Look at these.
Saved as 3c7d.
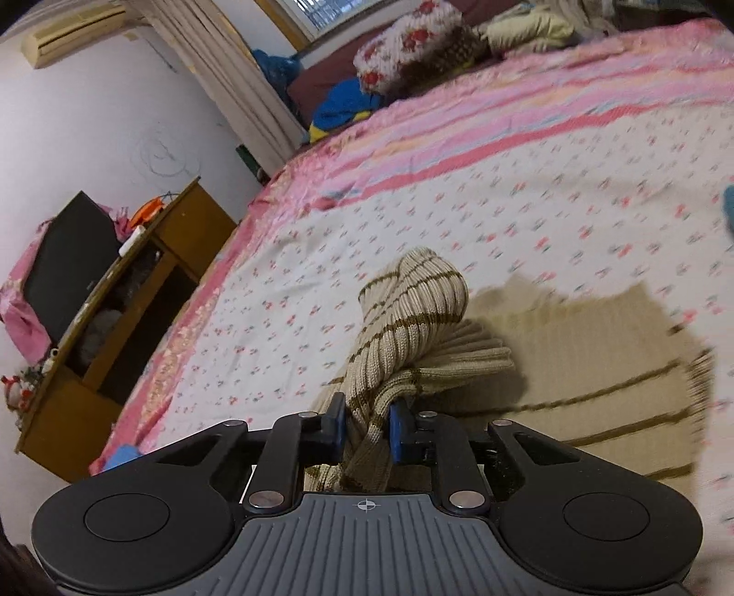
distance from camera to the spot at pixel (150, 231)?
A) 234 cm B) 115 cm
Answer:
B
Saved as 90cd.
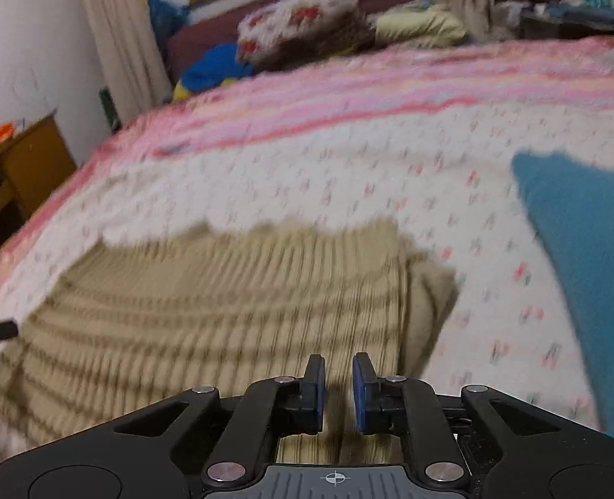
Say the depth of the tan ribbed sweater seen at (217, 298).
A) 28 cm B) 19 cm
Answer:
A
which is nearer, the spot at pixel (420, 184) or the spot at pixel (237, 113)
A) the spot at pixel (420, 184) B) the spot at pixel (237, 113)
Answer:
A
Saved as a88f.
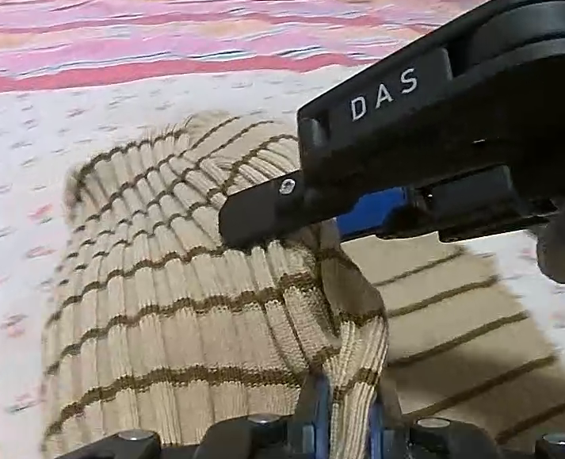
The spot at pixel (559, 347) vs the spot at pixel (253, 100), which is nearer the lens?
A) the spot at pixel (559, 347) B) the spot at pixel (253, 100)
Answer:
A
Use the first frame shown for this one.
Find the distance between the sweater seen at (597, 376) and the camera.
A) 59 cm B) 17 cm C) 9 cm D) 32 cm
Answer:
B
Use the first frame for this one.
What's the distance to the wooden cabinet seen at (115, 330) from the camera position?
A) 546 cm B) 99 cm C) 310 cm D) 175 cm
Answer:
B
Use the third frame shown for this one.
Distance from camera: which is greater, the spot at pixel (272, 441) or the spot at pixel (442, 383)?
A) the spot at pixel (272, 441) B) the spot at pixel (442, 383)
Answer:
B
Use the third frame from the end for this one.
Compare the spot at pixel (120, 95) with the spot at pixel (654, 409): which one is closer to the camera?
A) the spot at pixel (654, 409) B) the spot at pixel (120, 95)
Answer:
A
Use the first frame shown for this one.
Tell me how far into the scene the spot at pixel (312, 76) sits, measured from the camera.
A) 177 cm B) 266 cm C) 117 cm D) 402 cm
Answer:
A
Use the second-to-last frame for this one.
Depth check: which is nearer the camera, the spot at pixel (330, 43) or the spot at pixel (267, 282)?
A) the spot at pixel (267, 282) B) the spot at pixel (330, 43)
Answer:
A
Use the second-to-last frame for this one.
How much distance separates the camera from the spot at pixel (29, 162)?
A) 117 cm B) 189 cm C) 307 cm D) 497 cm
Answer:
A
